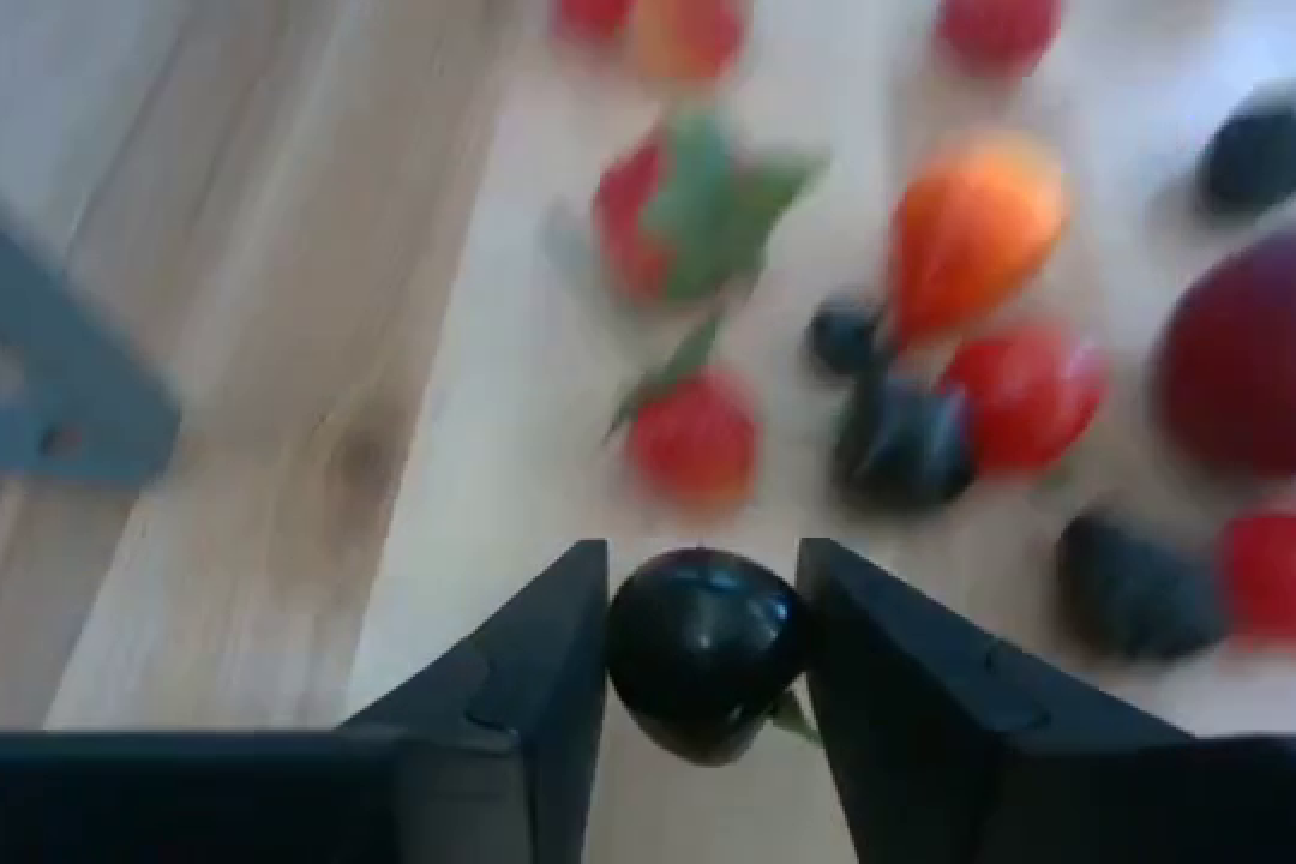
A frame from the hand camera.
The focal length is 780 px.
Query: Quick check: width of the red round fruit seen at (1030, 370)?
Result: 27 millimetres.
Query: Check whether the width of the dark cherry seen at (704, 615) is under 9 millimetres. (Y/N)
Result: N.
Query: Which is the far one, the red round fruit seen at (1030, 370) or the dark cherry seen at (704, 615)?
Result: The red round fruit.
